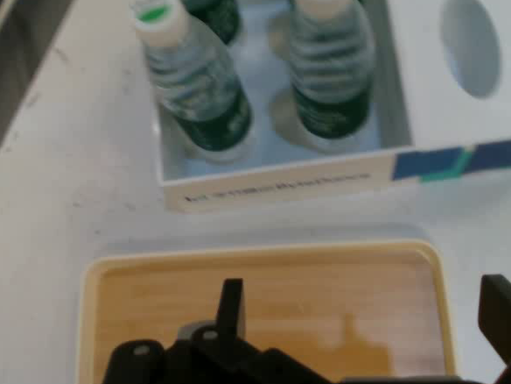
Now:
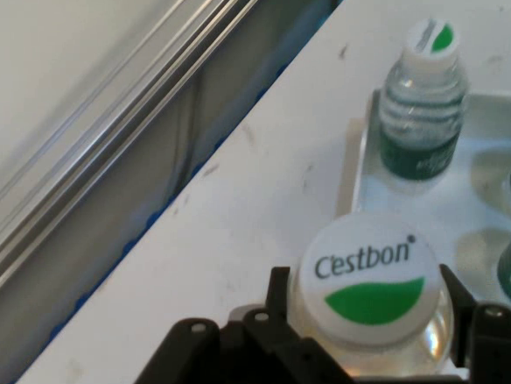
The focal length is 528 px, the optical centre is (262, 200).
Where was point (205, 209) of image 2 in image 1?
[36, 139]
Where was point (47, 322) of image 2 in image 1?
out of view
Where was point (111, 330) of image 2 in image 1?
out of view
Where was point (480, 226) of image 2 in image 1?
[287, 83]
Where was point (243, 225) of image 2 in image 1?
[77, 143]
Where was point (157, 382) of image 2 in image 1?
on the gripper
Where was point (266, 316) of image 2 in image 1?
on the gripper
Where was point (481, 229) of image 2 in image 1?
[289, 85]
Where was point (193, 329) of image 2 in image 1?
on the gripper
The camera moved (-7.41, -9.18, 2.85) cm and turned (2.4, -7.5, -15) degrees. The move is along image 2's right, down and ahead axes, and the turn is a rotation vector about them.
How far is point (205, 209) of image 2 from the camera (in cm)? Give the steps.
Match in image 1: (36, 139)
Lens distortion: small
Without the rotation = (36, 139) rotated by (-2.4, 7.5, 15) degrees = (133, 118)
Parallax in y = 118 - 209 = -91 px
Pixels from centre = 118 - 200 = -82 px
Depth = (focal length * move down - pixels from centre * move ahead) / parallax = (528 * (-9.18) - (-82) * 2.85) / (-91) = (-4847.04 - (-233.7)) / (-91) = -4613.34 / (-91) = 50.7 cm
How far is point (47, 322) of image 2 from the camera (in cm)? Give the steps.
Match in image 1: out of view, so can't triangulate
Depth by eye ~ 82.7 cm
